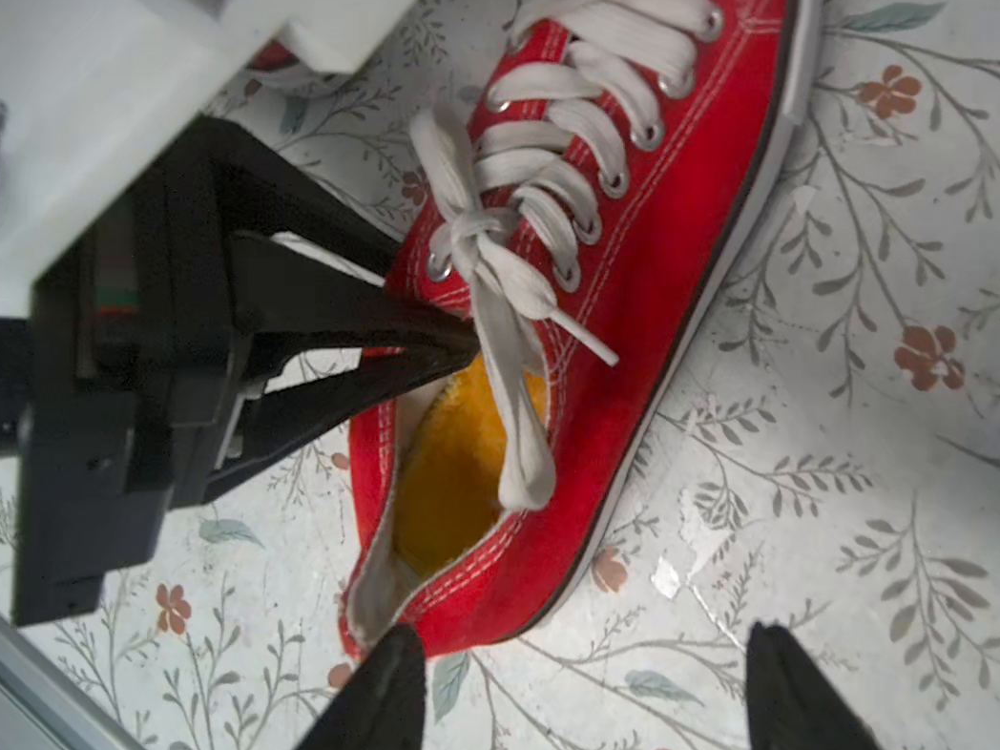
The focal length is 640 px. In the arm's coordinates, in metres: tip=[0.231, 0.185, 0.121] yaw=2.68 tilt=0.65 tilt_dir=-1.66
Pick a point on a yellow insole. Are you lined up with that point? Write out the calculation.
Yellow insole: pixel (457, 469)
Where the gripper would land, going straight down: (691, 523)
Gap right in the image ≈ -0.064 m
Gap up in the image ≈ 0.016 m
Image right, in the arm's axes = (cos(yaw), sin(yaw)) = (cos(2.68), sin(2.68)) = (-0.895, 0.445)
Image up, in the arm's axes = (-sin(yaw), cos(yaw)) = (-0.445, -0.895)
Move = gap right · image right + gap up · image up = -0.064 · (-0.895, 0.445) + 0.016 · (-0.445, -0.895) = (0.050, -0.043) m
Target = tip + move = (0.231, 0.185) + (0.050, -0.043) = (0.281, 0.142) m
Distance to move = √(0.050² + (-0.043)²) = 0.066 m
Lined up (within 0.02 m)? 0.066 ≥ 0.02, so no
